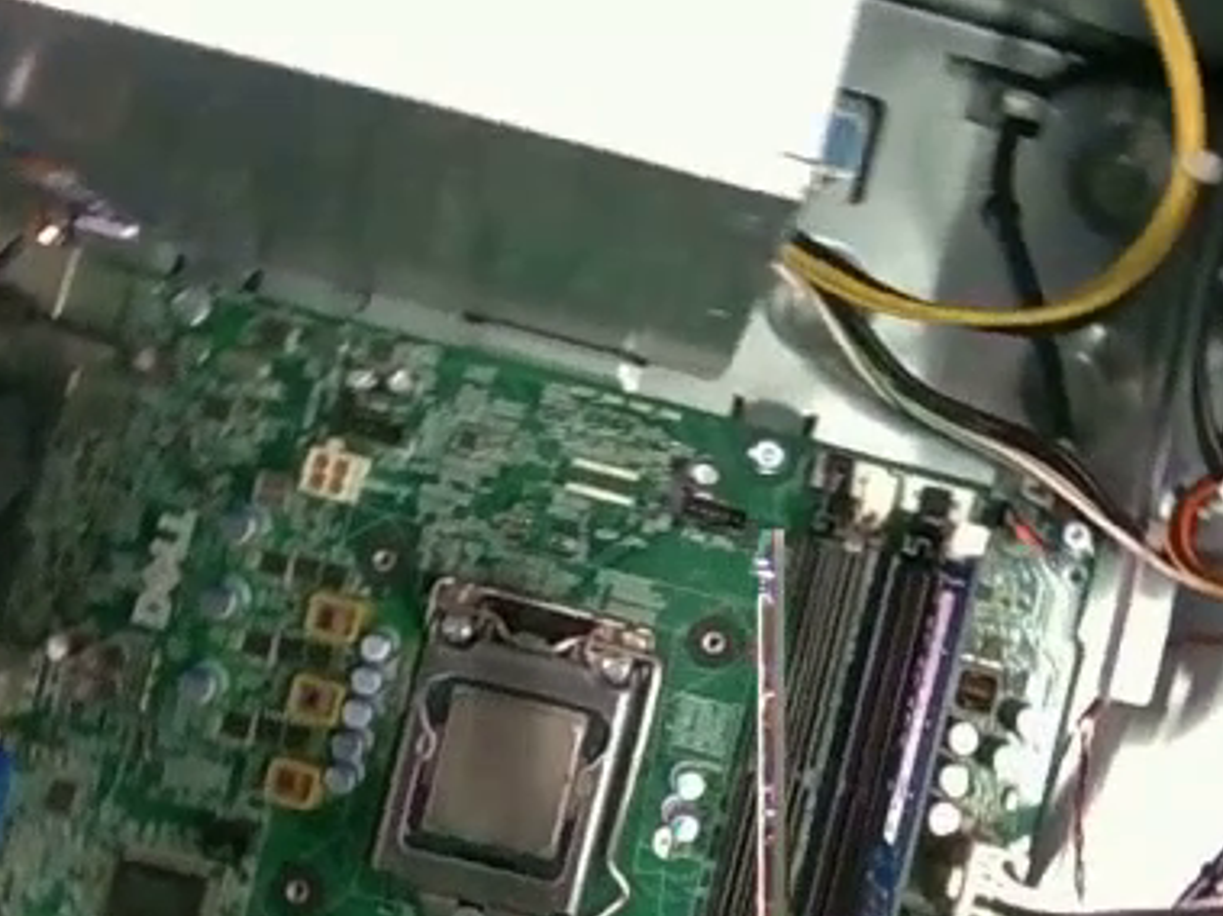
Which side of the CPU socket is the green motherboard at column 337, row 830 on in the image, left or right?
left
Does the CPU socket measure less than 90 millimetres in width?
yes
